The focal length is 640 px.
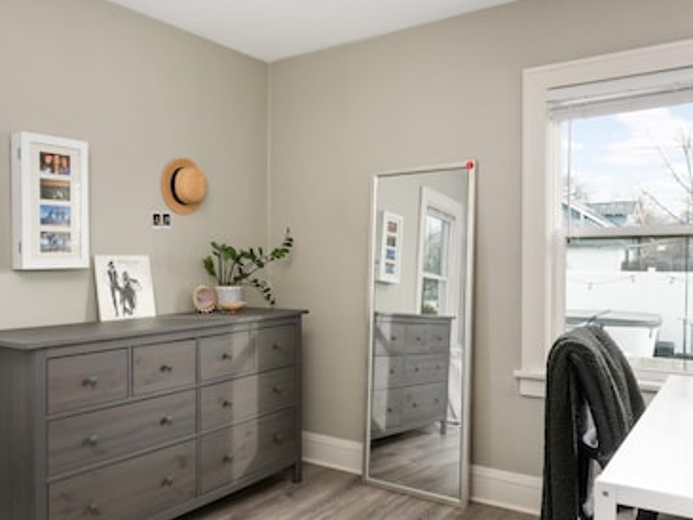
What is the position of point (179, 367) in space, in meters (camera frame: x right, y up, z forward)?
(-0.75, -0.48, 2.87)

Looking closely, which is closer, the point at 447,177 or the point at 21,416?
the point at 21,416

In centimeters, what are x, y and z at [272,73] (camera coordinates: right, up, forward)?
(-48, 122, 415)

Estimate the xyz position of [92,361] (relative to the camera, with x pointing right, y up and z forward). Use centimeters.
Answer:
(-100, -40, 250)

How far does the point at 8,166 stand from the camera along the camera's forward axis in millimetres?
2724

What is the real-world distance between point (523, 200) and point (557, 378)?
1463 mm

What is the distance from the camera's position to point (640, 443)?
1675 millimetres

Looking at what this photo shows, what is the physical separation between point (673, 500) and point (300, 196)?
298cm

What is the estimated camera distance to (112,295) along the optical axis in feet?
10.2

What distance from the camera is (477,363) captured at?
11.0 ft

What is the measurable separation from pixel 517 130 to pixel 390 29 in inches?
37.8

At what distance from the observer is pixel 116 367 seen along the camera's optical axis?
259cm

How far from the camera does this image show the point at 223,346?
310cm

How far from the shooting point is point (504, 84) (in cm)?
327

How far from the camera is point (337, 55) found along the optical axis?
12.6ft

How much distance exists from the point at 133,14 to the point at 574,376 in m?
2.75

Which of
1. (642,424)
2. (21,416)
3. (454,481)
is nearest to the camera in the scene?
(642,424)

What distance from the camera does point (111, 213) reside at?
3.15 meters

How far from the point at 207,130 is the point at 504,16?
1740 mm

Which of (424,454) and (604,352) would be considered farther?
(424,454)

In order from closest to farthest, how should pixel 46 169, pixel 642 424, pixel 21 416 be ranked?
pixel 642 424 → pixel 21 416 → pixel 46 169

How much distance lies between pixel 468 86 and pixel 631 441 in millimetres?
2194

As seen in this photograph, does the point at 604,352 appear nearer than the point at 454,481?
Yes
